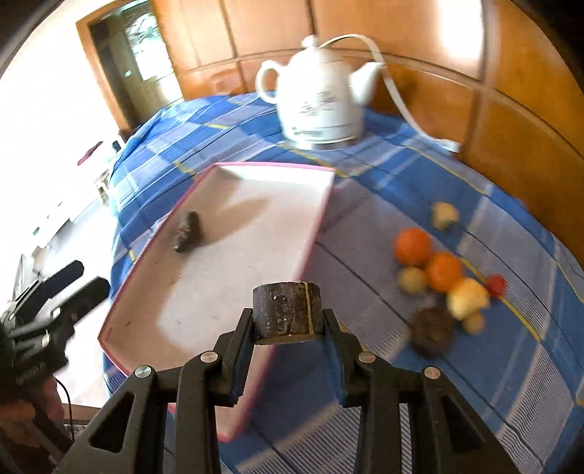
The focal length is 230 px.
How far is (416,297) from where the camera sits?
18.6cm

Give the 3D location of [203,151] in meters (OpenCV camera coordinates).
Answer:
(-0.169, -0.208, 0.398)

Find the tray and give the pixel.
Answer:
(310, 233)

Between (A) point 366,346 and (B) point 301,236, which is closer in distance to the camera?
(A) point 366,346

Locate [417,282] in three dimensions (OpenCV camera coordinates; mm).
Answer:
(116, 25, 176)

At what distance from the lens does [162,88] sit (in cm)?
269.4

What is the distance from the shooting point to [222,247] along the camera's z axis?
0.249m

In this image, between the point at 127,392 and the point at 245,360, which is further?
the point at 245,360

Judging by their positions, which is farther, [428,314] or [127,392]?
[428,314]

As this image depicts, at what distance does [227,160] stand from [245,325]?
1.118ft

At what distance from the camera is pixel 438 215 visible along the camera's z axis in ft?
0.690

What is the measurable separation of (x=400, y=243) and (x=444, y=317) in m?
0.081

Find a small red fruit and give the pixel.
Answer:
(496, 284)

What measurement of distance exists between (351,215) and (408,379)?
20.6 cm

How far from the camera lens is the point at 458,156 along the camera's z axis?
0.304m

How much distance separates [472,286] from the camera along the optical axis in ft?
0.477

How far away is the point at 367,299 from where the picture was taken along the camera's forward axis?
0.633ft

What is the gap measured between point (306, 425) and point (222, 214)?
0.256 meters

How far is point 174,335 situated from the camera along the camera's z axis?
19.4cm

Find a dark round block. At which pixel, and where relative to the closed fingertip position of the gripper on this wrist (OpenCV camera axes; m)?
(287, 307), offset (-0.001, -0.012, -0.027)
